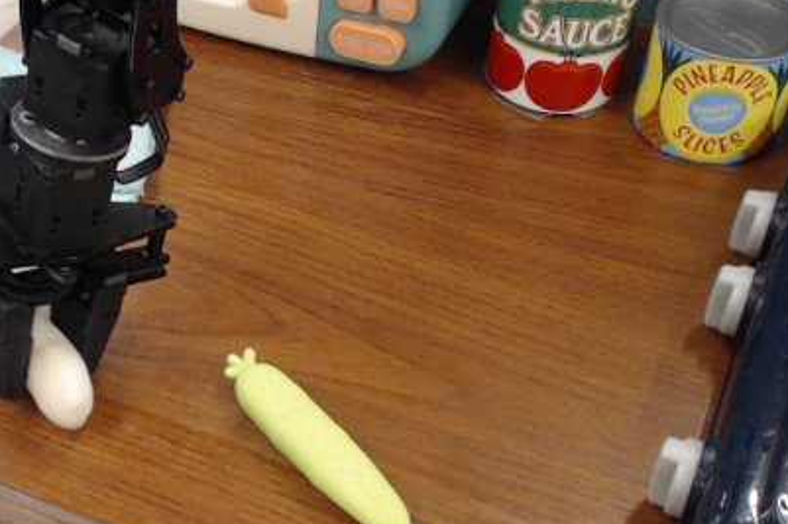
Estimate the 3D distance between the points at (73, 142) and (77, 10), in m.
0.043
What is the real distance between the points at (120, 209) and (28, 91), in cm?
7.3
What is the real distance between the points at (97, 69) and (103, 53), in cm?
0.5
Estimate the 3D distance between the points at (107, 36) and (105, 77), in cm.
1.7
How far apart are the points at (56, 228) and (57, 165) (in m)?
0.029
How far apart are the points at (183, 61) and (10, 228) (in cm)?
8.4
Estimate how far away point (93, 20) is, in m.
0.385
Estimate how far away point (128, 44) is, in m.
0.362
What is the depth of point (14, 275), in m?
0.429
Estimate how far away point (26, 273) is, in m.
0.432
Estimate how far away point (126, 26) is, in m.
0.387
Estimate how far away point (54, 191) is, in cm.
39.5
